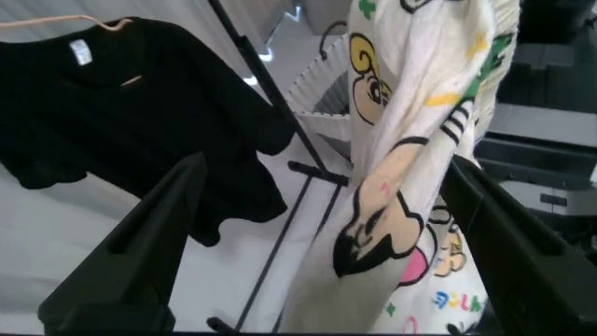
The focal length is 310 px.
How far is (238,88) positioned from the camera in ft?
1.692

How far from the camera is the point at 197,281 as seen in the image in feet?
4.210

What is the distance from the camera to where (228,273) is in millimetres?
1261

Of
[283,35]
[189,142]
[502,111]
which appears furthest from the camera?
[283,35]

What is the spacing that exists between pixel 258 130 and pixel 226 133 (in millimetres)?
83

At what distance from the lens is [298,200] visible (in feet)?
4.394

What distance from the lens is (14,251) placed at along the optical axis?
1.030 meters

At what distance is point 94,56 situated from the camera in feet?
1.426

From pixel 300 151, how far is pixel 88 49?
1.031 m

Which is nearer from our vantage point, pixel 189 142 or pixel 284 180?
pixel 189 142

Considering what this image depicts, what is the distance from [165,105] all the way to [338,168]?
88.1cm

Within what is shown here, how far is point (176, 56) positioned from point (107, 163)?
293 mm

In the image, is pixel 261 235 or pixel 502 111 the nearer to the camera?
pixel 502 111

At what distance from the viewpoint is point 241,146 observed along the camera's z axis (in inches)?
25.32

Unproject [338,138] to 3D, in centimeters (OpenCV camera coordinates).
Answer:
(13.3, -10.4, 99.6)

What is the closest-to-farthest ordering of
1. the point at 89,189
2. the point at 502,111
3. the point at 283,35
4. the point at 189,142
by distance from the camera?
the point at 502,111 < the point at 189,142 < the point at 89,189 < the point at 283,35

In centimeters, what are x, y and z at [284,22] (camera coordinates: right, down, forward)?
(-8.5, -92.6, 188.9)

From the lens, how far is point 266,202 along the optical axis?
0.867 meters

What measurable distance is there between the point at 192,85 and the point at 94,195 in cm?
89.1

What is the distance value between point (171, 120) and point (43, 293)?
1.113m

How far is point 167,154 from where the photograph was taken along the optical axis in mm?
624

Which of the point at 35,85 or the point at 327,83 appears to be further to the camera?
the point at 327,83

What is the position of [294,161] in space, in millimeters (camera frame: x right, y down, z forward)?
(-15, -43, 1403)
